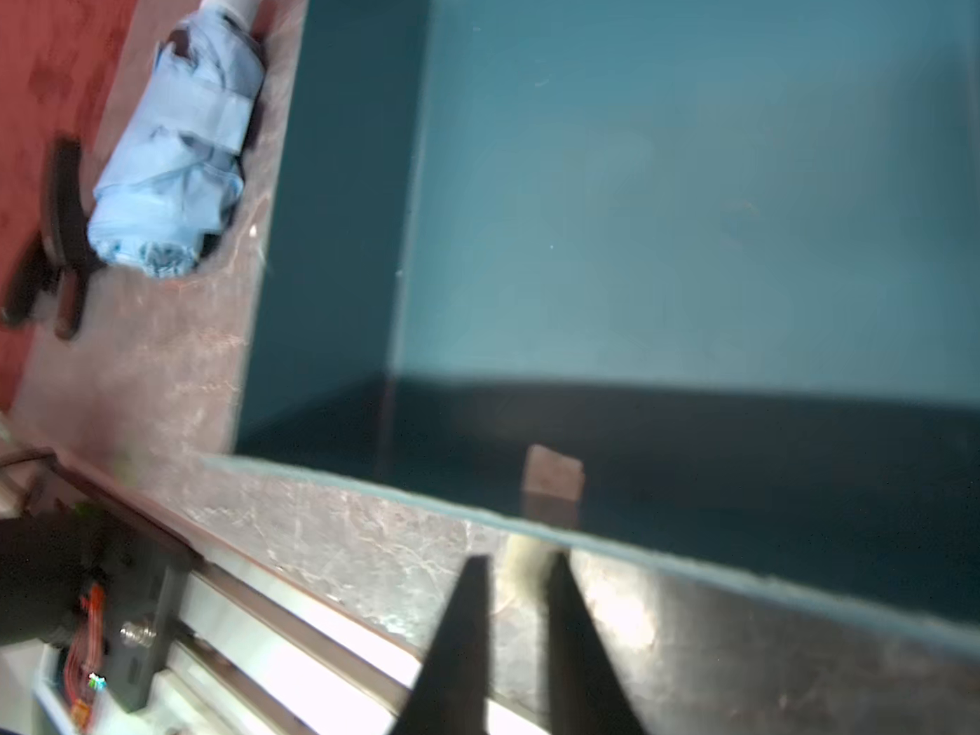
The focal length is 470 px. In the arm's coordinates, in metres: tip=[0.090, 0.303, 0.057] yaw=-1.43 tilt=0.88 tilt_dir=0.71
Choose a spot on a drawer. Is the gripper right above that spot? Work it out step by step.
Drawer: at (682, 195)
Spot straight below the gripper: (605, 542)
Offset right in the image ≈ 0.028 m
Offset up in the image ≈ 0.093 m
Image right, in the arm's axes = (cos(yaw), sin(yaw)) = (cos(-1.43), sin(-1.43)) = (0.140, -0.990)
Image up, in the arm's axes = (-sin(yaw), cos(yaw)) = (0.990, 0.140)
Move = offset right · image right + offset up · image up = 0.028 · (0.140, -0.990) + 0.093 · (0.990, 0.140) = (0.096, -0.015) m
Target = tip + move = (0.090, 0.303) + (0.096, -0.015) = (0.186, 0.288) m
Distance to move = √(0.096² + (-0.015)²) = 0.097 m
Lined up (within 0.02 m)? 0.097 ≥ 0.02, so no
